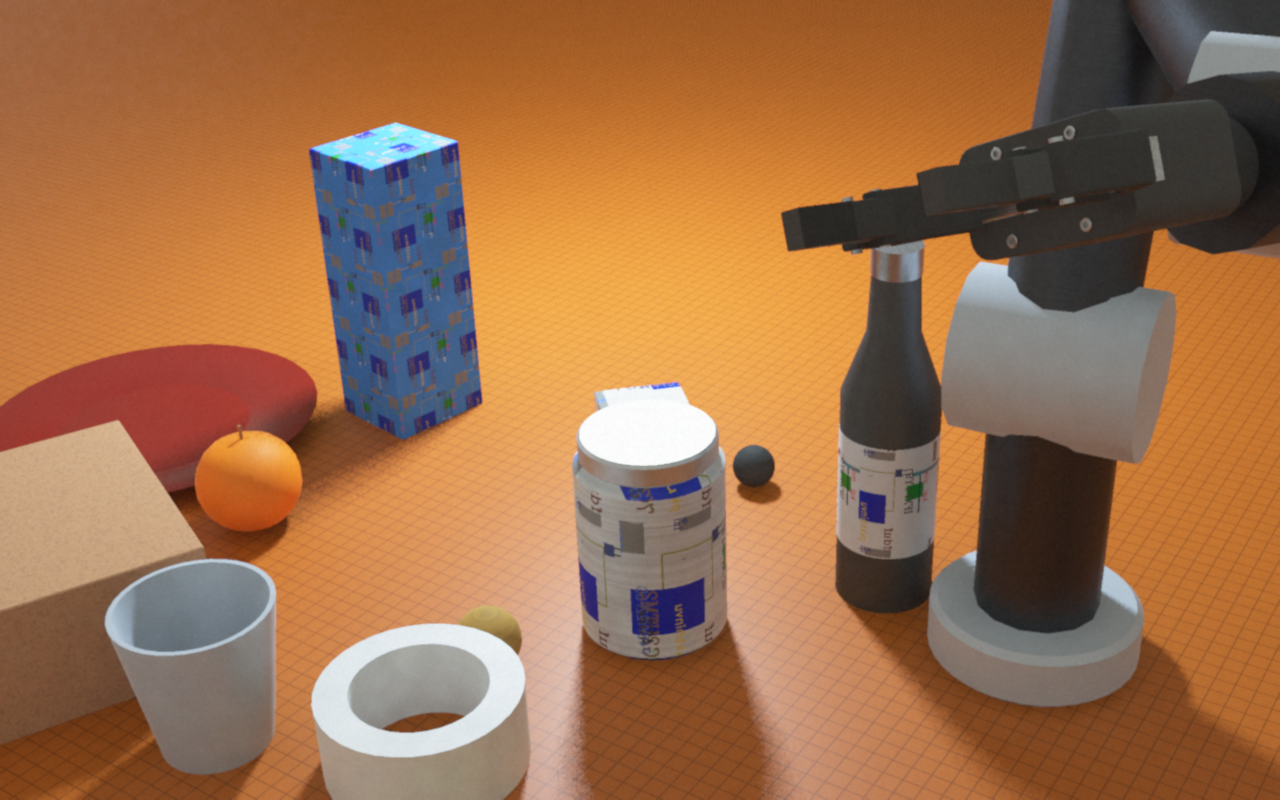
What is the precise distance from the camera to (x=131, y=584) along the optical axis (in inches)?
33.05

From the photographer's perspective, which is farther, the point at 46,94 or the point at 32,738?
the point at 46,94

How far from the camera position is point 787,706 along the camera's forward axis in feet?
2.84

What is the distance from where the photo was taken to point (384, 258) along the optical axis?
1096 millimetres

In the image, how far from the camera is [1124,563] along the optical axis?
3.216 ft

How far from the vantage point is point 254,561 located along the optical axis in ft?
3.35

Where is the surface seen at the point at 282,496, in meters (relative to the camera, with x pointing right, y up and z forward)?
(-0.240, -0.065, 1.030)

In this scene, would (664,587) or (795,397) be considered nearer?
(664,587)

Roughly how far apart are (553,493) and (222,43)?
1445 mm

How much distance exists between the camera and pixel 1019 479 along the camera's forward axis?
2.704ft

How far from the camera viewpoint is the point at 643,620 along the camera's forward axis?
2.915 feet

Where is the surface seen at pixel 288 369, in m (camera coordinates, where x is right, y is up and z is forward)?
(-0.286, 0.025, 1.247)

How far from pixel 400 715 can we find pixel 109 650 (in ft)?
0.56

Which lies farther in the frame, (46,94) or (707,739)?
(46,94)

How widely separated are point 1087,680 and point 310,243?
0.95 meters

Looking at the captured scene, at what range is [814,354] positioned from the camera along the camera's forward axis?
4.159 feet

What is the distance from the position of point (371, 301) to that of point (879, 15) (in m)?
1.38
